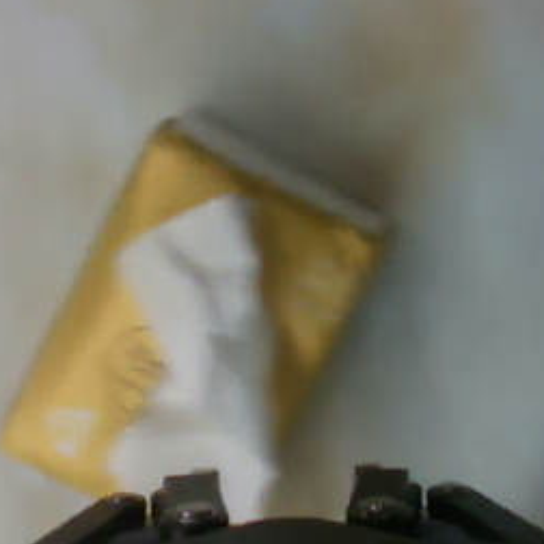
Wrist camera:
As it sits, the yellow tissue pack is 5.9 centimetres tall.
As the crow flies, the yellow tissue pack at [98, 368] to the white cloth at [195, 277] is 5.4 centimetres.
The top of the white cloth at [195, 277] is 7.8 centimetres above the work surface.
